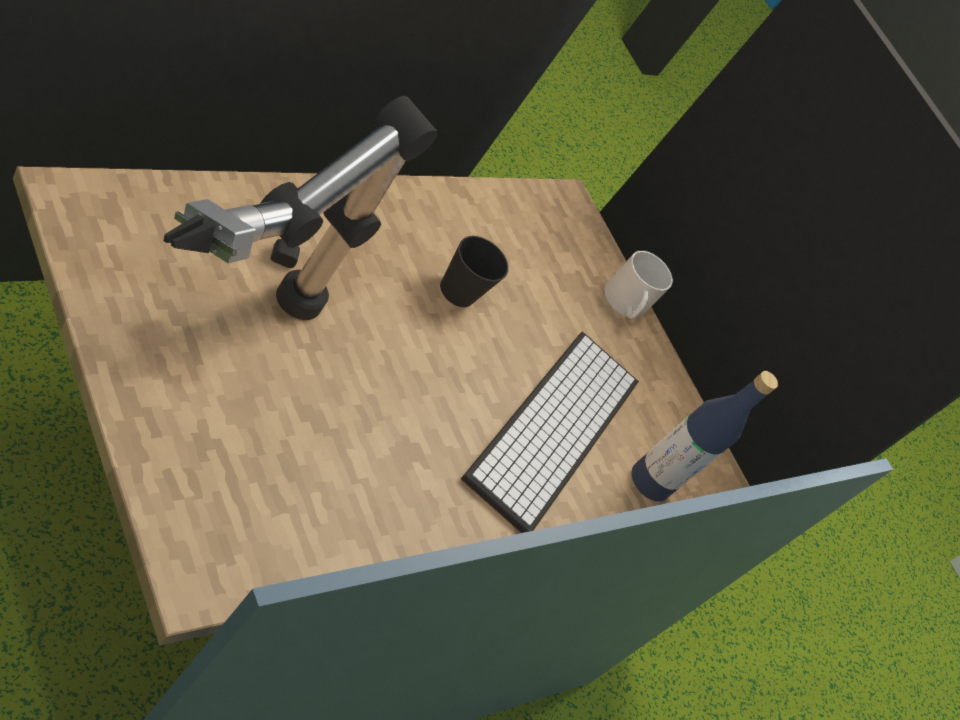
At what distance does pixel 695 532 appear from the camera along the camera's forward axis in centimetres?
176.3

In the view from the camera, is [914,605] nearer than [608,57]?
Yes

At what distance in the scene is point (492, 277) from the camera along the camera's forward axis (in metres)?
2.045

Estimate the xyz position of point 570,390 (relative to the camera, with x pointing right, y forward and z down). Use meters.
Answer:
(0.147, 2.042, 0.050)

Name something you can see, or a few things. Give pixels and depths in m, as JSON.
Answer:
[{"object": "keyboard", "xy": [550, 434], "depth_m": 1.961}, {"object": "bottle", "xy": [698, 440], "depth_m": 1.900}]

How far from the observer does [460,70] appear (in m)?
2.388

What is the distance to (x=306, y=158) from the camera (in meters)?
2.429

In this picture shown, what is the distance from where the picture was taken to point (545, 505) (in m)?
1.870

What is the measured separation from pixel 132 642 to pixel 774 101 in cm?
144.7

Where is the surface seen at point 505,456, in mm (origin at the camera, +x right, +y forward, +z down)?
(38, 1882, 145)

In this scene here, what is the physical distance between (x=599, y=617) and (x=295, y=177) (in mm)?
858

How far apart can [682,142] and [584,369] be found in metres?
0.575

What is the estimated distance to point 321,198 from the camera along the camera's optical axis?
5.112 feet

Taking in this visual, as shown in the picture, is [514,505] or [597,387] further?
[597,387]

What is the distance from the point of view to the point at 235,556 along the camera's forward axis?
62.10 inches

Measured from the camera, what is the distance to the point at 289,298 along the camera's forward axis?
1.829 meters

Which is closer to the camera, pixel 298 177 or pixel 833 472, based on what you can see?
pixel 833 472

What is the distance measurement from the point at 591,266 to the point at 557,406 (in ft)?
1.239
